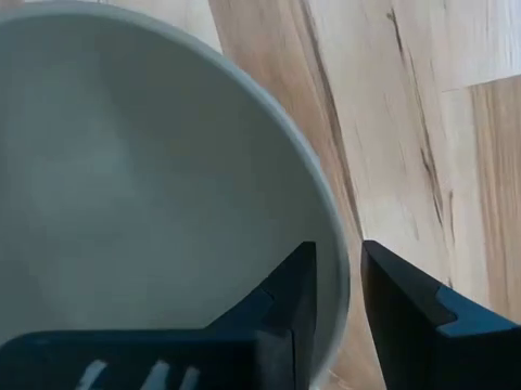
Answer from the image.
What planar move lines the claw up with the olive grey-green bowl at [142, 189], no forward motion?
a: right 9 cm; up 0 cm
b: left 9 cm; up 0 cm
b

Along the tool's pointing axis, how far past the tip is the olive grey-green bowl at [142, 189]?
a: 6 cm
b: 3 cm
a

